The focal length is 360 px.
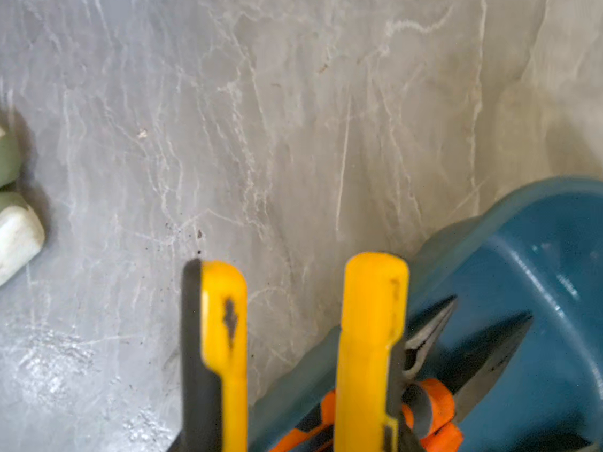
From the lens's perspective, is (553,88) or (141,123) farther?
(553,88)

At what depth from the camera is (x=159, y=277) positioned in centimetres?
16.7

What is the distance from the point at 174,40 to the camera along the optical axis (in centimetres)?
17.5

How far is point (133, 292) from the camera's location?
164mm

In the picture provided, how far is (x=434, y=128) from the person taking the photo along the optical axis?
0.196 meters

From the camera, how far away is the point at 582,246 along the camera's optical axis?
165 millimetres

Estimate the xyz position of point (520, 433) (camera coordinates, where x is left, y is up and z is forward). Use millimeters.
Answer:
(-117, -105, 193)

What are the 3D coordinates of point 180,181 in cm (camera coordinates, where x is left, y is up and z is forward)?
(5.8, 2.0, 17.1)

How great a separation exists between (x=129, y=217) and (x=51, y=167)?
4.1cm

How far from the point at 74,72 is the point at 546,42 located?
250 mm

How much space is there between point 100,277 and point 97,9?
0.119 metres

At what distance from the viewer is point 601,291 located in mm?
176

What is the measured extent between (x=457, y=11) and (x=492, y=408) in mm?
201

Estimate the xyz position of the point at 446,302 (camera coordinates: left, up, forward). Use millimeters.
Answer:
(-73, -37, 185)

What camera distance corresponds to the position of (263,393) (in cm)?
17.1

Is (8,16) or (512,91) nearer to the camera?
(8,16)

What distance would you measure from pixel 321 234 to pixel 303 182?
1.02 inches

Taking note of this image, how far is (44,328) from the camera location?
15.7 centimetres

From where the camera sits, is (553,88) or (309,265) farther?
(553,88)

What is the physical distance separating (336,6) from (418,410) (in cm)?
18.8

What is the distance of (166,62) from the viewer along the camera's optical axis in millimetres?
174
